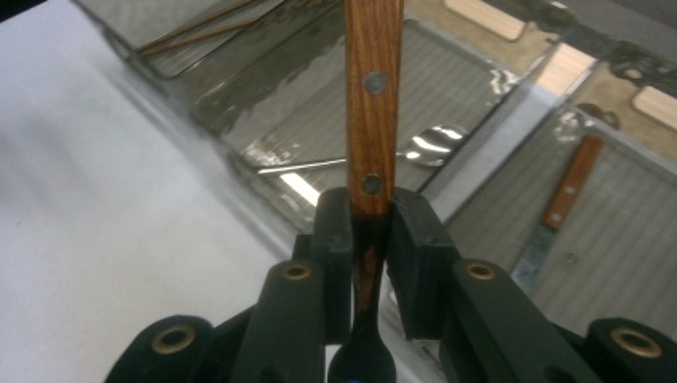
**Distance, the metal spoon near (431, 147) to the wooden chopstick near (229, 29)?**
Around 25.3cm

